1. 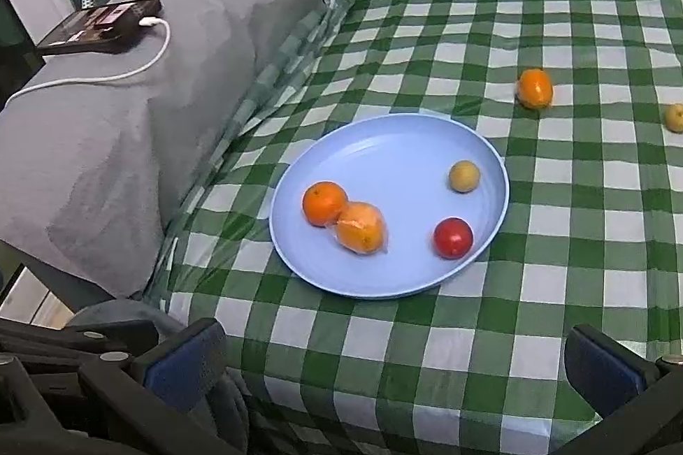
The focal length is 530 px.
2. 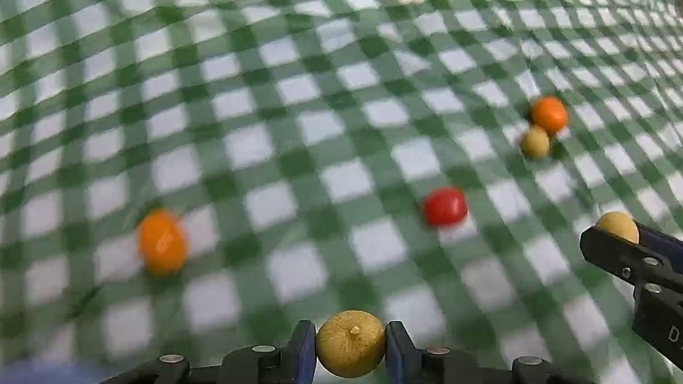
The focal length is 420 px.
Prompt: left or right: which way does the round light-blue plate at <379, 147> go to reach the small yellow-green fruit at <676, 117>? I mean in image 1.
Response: Right

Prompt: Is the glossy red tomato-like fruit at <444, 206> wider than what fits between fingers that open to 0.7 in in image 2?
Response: Yep

